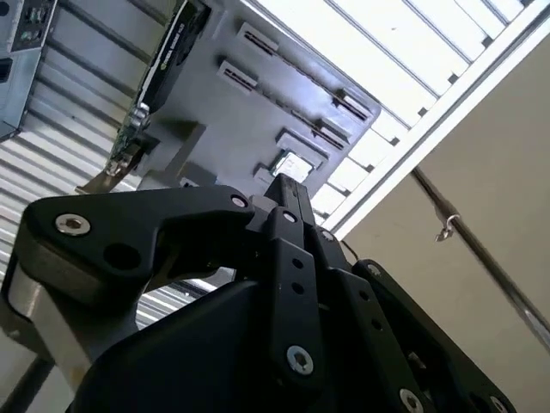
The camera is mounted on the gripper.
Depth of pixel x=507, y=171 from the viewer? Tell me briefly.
123.5 centimetres.
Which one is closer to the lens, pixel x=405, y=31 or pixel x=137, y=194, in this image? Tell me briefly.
Pixel x=137, y=194, by the look of it.
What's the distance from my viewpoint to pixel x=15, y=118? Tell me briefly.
Around 34.7 centimetres.
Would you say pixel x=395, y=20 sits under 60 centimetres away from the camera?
Yep.
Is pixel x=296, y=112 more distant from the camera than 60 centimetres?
Nope.
